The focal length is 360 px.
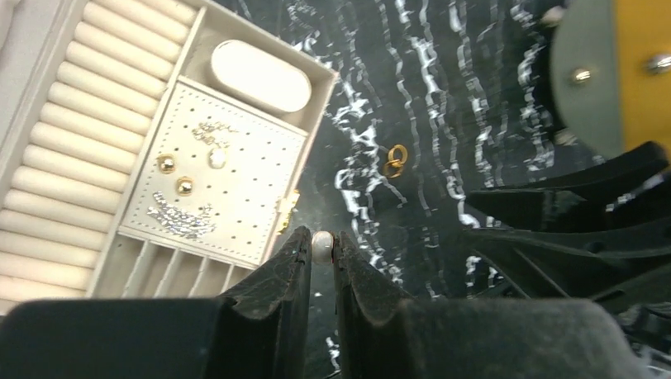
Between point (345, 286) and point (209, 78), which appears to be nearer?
point (345, 286)

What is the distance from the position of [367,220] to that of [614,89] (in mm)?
307

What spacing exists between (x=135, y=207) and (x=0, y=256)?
0.081 metres

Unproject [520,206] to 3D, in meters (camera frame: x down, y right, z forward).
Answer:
(0.013, 0.139, 0.271)

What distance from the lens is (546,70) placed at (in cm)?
47.9

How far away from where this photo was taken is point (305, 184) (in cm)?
35.7

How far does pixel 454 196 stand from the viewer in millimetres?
437

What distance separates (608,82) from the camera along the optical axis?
0.399 m

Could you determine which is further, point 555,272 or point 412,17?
point 412,17

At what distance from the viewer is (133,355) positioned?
30 mm

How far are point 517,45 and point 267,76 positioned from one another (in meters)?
0.362

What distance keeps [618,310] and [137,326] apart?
28.0 centimetres

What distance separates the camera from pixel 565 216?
263mm

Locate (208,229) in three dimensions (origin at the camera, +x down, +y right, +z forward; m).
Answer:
(0.028, -0.089, 0.247)

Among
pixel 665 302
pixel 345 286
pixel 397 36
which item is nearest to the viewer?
pixel 345 286

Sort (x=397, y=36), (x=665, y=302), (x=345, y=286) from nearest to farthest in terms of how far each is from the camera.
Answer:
1. (x=345, y=286)
2. (x=665, y=302)
3. (x=397, y=36)

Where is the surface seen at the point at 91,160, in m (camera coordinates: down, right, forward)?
(-0.019, -0.157, 0.224)

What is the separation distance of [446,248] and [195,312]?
43.9 cm

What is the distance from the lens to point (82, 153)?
221 mm

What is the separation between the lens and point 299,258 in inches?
4.15

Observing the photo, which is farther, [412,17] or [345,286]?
[412,17]

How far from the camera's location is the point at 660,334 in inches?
14.79

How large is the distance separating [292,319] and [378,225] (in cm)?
32.9
